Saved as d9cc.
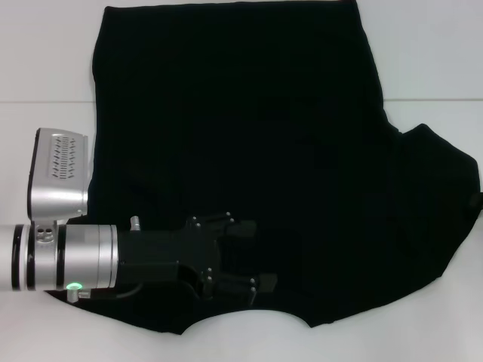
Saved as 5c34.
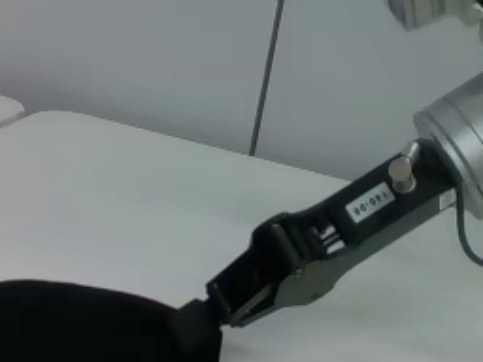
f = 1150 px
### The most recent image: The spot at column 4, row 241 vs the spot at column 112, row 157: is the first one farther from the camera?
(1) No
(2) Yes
(1)

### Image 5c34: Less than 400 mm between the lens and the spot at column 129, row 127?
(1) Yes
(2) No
(2)

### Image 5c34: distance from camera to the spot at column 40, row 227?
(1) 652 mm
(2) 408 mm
(1)

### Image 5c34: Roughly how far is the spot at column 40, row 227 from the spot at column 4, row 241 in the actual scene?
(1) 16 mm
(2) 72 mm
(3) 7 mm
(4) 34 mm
(4)

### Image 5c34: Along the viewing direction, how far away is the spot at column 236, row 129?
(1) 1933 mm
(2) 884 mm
(2)

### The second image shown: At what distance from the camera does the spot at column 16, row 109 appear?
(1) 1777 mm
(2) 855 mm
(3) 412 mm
(2)

